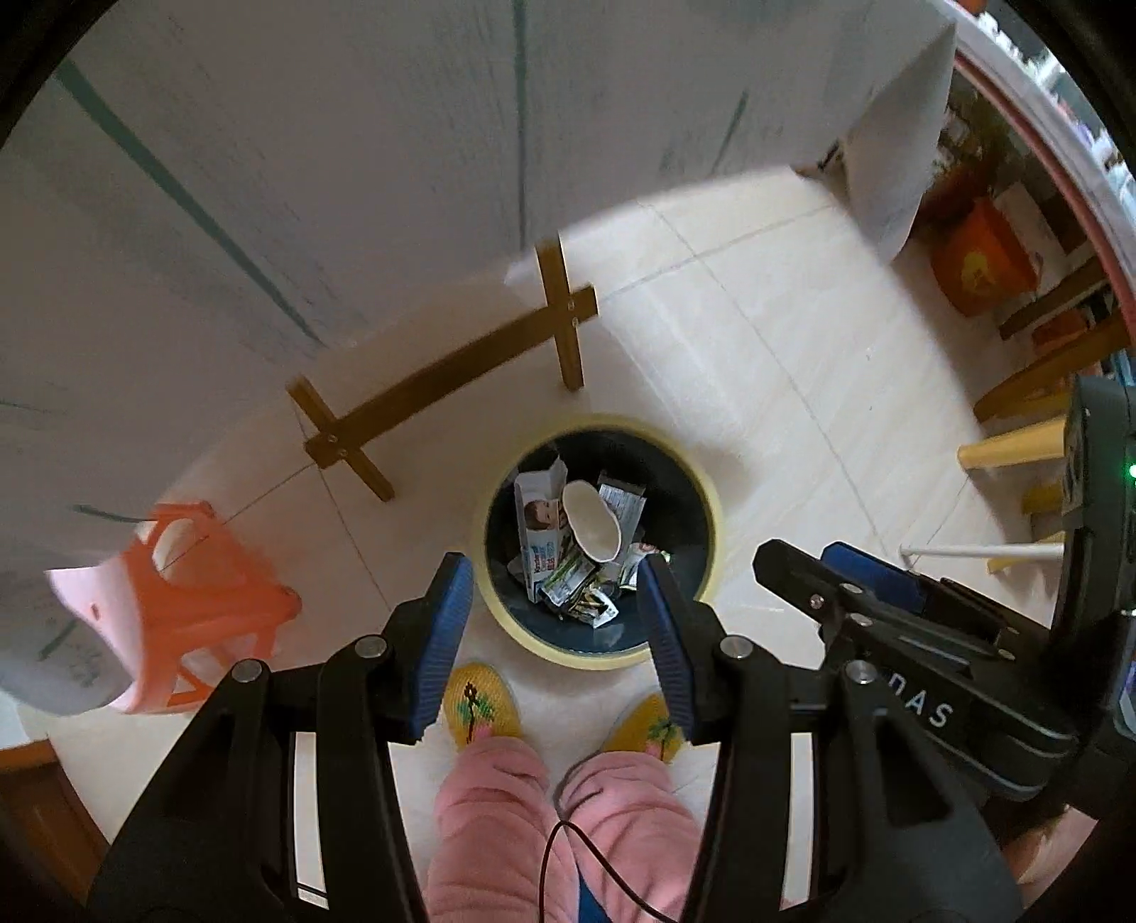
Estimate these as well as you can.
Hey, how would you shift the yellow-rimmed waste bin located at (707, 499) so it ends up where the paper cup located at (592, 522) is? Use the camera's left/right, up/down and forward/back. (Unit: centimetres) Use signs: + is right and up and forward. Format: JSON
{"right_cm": -10.2, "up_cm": -3.6, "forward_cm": 10.0}
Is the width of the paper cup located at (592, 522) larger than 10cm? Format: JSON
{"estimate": false}
